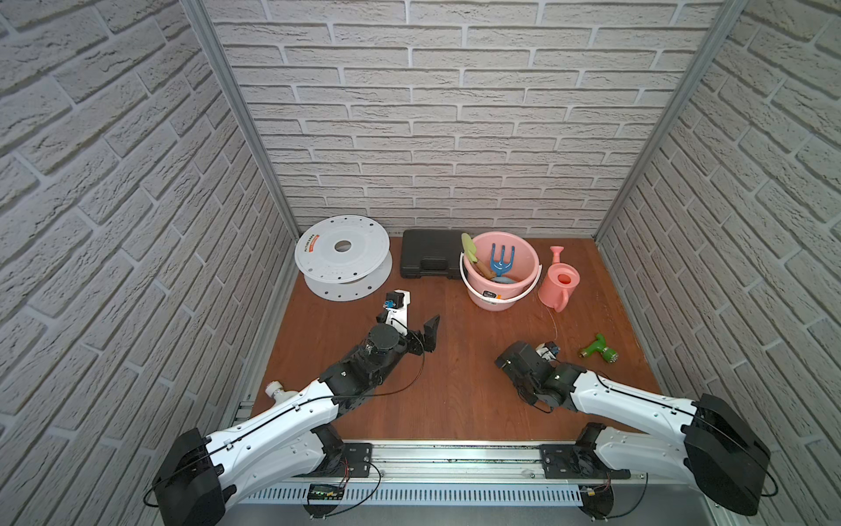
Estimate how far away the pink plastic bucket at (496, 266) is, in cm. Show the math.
Opposite edges: (468, 295), (525, 238)
Real size ≈ 24.7 cm
Apparent size = √((525 − 468)² + (295 − 238)²) = 81 px
Focal length ≈ 320 px
Distance from the camera = focal length × real size / apparent size = 320 × 24.7 / 81 = 97.6 cm
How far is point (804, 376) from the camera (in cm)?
57.3
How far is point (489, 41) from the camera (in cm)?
76.6
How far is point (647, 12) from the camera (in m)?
0.723
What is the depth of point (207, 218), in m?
0.769
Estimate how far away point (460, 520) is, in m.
0.688
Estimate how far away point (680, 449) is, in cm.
46.0
